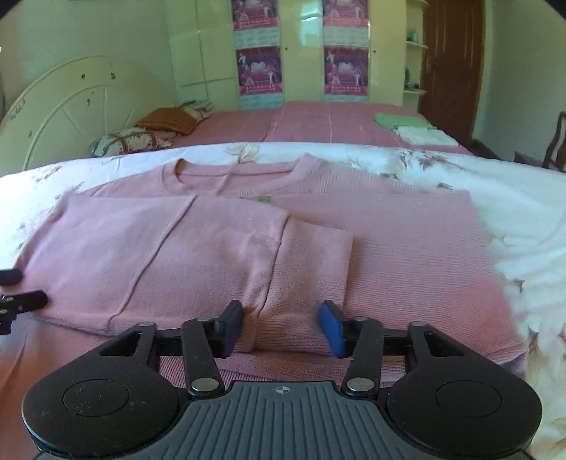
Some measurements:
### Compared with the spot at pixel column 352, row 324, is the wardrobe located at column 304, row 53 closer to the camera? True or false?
False

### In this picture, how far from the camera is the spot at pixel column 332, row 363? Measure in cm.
Around 13.5cm

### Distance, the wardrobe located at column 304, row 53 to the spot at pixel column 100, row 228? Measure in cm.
Around 228.2cm

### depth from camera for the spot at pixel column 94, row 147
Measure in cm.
Around 110.6cm

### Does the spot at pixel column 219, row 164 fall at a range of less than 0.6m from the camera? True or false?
True

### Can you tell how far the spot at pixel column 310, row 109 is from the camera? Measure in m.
Around 1.496m

